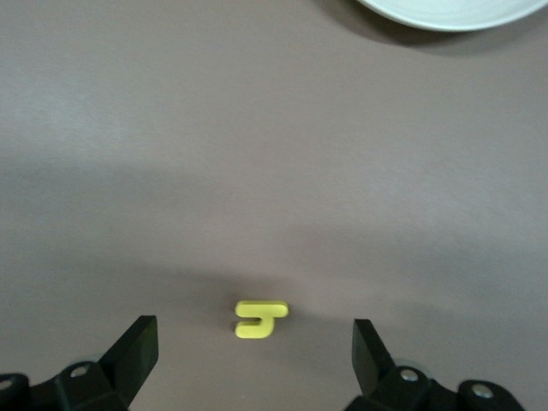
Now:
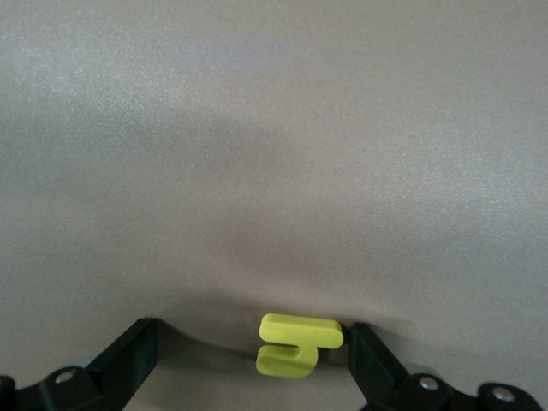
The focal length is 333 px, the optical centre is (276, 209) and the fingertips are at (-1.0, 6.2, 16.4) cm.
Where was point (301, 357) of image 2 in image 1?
[264, 324]
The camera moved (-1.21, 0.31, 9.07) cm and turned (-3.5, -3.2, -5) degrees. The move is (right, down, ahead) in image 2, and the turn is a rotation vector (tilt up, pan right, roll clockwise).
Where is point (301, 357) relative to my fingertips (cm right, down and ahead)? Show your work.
Same point in image 1: (264, 324)
Lens distortion: small
With the camera's turn undone = (264, 324) rotated by (3.5, 3.2, 5) degrees = (274, 301)
Disparity in y = 301 - 357 = -56 px
Pixels from centre = 301 - 209 = 92 px
Depth = (focal length * move down - pixels from centre * move ahead) / disparity = (333 * 0.31 - 92 * 9.07) / (-56) = (103.23 - 834.44) / (-56) = -731.21 / (-56) = 13.1 cm
Right of the camera = (x - centre x) * depth / focal length = (301 - 276) * 13.1 / 333 = 1.0 cm
Down from the camera = (y - centre y) * depth / focal length = (357 - 209) * 13.1 / 333 = 5.8 cm
From the fingertips = (right, down, depth) - fingertips = (1.0, 5.8, 13.1) - (-1.0, 6.2, 16.4) = (2.0, -0.4, -3.3) cm
Between the fingers? maybe
